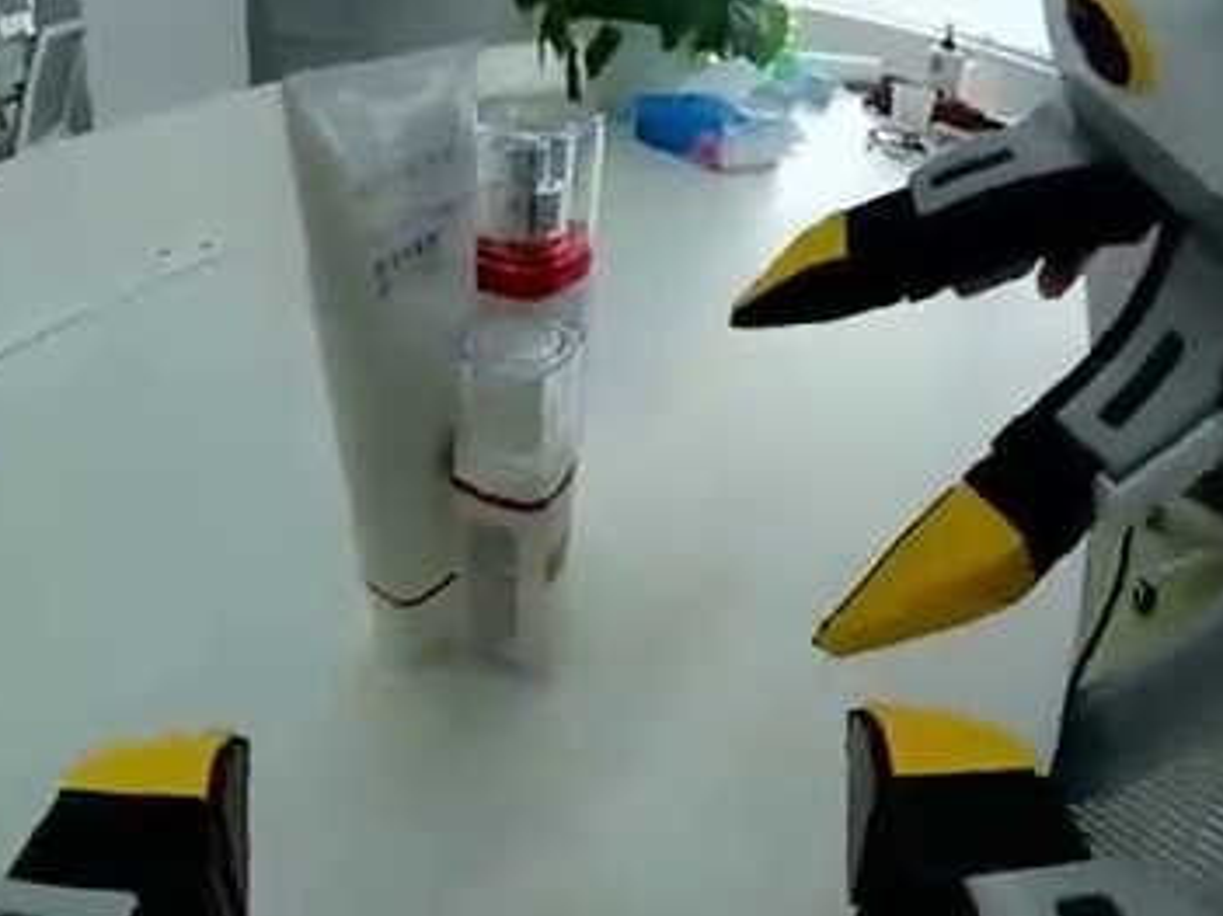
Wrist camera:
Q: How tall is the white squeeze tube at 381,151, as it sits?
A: 18.4 centimetres
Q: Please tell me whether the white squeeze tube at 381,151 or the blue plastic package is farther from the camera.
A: the blue plastic package
